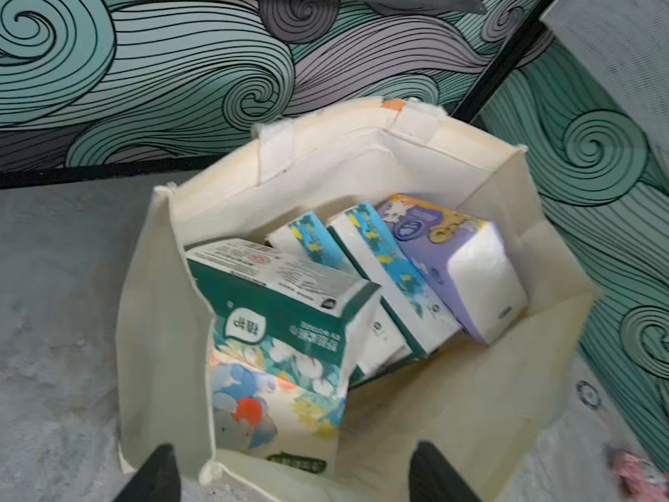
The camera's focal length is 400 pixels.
What advance is still needed to bring the fingertips level with the canvas bag located at (x=476, y=401), in cm? Answer: 15.5
Horizontal alignment with the canvas bag located at (x=476, y=401) requires moving which way, left or right? Answer: right
